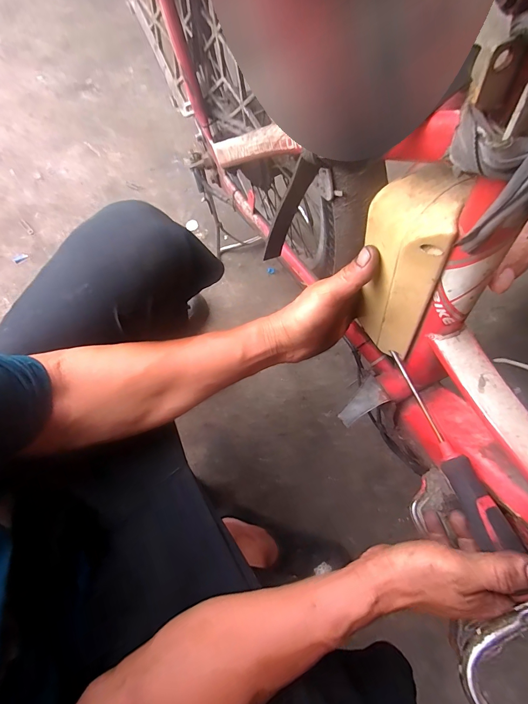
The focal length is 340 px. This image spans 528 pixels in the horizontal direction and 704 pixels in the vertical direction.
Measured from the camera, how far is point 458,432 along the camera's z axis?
1.147 ft

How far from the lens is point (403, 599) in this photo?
0.266m

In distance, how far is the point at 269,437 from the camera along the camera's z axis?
700mm

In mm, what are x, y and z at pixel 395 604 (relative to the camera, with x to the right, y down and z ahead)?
(103, 198, 267)

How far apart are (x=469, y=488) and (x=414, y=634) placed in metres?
0.427

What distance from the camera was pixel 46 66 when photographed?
101.4 cm

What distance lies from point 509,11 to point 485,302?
716mm

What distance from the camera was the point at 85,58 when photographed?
101.1cm

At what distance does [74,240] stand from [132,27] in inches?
43.93

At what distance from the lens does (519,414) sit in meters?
0.279

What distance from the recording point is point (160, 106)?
93.9 cm

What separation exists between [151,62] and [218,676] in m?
1.384

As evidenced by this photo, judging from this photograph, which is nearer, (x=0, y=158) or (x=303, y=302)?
(x=303, y=302)

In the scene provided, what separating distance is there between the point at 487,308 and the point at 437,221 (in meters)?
0.627

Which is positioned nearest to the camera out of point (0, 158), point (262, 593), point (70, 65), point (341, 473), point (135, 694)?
point (135, 694)

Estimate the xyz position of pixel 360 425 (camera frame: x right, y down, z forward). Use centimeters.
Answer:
(19.1, 14.5, 67.5)

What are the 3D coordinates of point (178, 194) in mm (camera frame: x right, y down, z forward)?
(-210, -390, 841)

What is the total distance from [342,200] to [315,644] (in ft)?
1.225

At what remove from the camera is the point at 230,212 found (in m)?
0.820

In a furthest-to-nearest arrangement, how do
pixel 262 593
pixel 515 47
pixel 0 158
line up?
pixel 0 158 > pixel 262 593 > pixel 515 47

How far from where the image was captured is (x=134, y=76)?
0.982 meters

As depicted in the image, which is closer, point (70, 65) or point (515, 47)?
point (515, 47)

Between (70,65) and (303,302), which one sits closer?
(303,302)
